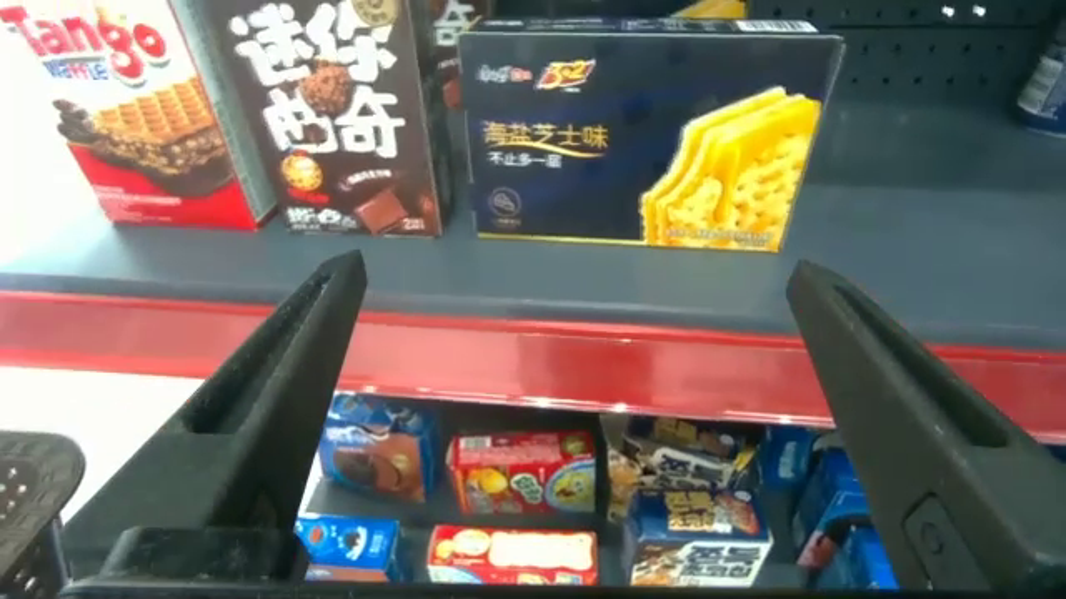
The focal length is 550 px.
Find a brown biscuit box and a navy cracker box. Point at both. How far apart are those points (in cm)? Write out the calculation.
Brown biscuit box: pixel (333, 108), depth ≈ 25.1 cm
Navy cracker box: pixel (650, 142), depth ≈ 25.1 cm
Gap across the image ≈ 14.6 cm
Depth gap = 25.1 − 25.1 = 0.0 cm
Total distance = √(gap across the image² + depth gap²) = √(14.6² + 0.0²) = 14.6 cm
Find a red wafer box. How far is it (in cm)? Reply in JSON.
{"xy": [125, 108], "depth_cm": 26.2}
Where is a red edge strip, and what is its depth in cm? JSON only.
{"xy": [550, 358], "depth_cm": 24.7}
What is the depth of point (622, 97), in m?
0.241
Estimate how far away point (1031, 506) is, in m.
0.069
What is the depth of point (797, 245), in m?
0.285
